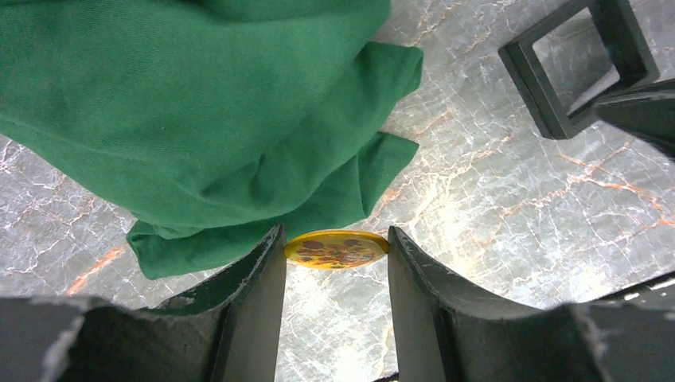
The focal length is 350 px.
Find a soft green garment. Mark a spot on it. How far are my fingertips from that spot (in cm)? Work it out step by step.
Where the fingertips would meet: at (338, 235), depth ≈ 14.9 cm
Soft green garment: at (204, 107), depth ≈ 14.3 cm
Ahead = object depth - fingertip depth = 14.3 - 14.9 = -0.6 cm
Right of the fingertips ≈ -5.6 cm
Down from the fingertips ≈ -5.4 cm
Total distance = √(ahead² + right² + down²) = √((-0.6)² + (-5.6)² + (-5.4)²) = 7.8 cm
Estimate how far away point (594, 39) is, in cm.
22.0
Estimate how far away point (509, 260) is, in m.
0.248
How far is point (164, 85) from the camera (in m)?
0.138
